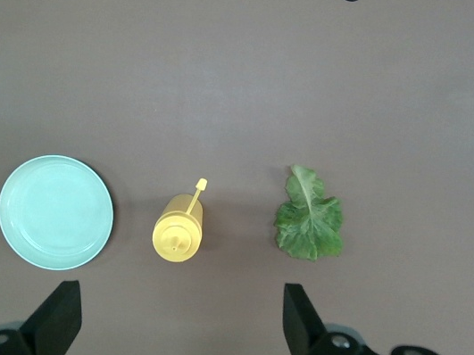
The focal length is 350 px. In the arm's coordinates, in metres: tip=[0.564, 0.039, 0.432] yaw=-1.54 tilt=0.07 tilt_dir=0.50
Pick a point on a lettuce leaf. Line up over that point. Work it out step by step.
Lettuce leaf: at (309, 216)
Spot straight below the gripper: (208, 188)
Error right in the image ≈ 0.167 m
Error up in the image ≈ -0.045 m
Image right, in the arm's axes = (cos(yaw), sin(yaw)) = (cos(-1.54), sin(-1.54)) = (0.031, -1.000)
Image up, in the arm's axes = (-sin(yaw), cos(yaw)) = (1.000, 0.031)
Move = error right · image right + error up · image up = 0.167 · (0.031, -1.000) + (-0.045) · (1.000, 0.031) = (-0.040, -0.168) m
Target = tip + move = (0.564, 0.039) + (-0.040, -0.168) = (0.524, -0.129) m
Distance to move = √((-0.040)² + (-0.168)²) = 0.173 m
Lined up before the move (within 0.02 m)? 0.173 ≥ 0.02, so no
